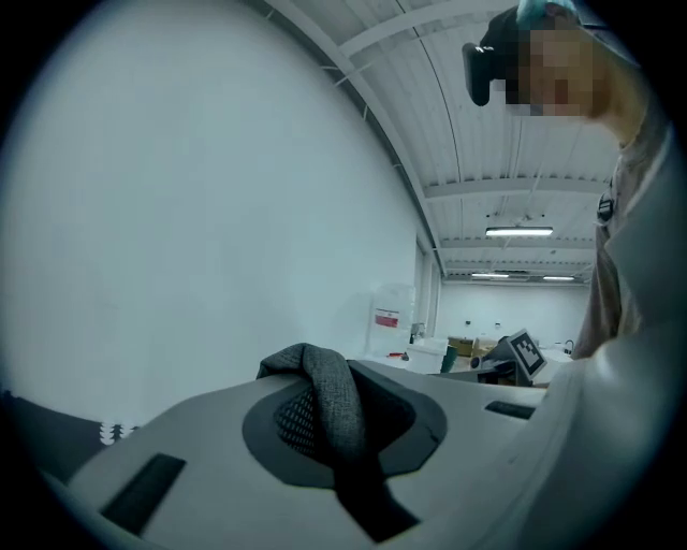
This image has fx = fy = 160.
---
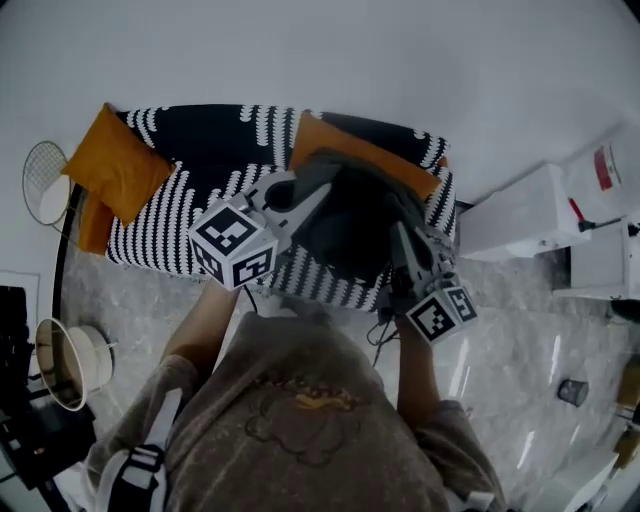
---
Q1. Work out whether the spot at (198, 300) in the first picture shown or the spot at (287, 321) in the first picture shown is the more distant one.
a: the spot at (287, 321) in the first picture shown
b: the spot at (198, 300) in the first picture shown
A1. a

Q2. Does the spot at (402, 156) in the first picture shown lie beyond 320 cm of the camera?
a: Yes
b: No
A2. b

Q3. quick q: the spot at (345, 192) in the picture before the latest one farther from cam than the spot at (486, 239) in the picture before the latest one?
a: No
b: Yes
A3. a

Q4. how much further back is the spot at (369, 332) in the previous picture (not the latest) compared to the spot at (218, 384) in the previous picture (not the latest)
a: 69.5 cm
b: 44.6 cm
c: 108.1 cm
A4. a

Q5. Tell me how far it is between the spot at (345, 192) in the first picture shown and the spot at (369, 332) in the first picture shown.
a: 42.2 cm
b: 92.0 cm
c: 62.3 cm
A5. b

